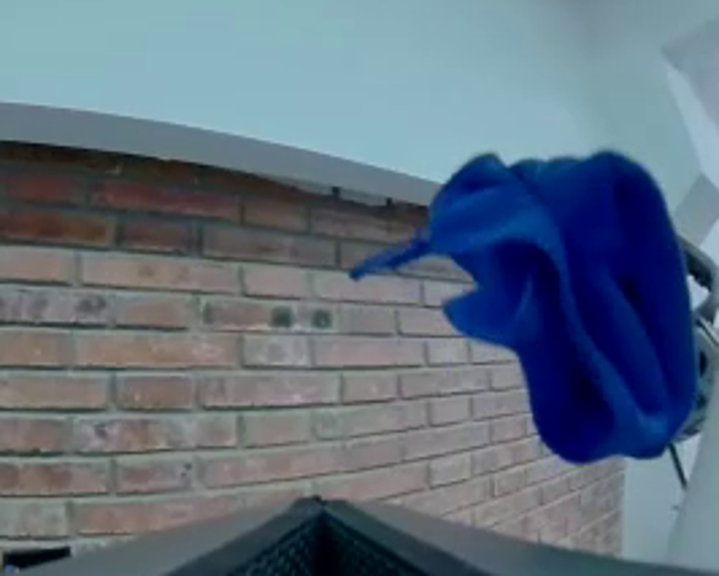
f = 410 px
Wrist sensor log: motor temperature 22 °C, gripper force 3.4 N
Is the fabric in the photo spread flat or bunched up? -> Bunched up
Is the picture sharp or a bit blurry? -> A bit blurry
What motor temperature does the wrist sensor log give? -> The motor temperature is 22 °C.
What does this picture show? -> A crumpled blue cloth is up in the air in front of a brick wall, with a pale surface above the bricks.
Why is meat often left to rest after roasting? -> So it keeps more of its juices
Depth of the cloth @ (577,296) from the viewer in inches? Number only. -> 5.2
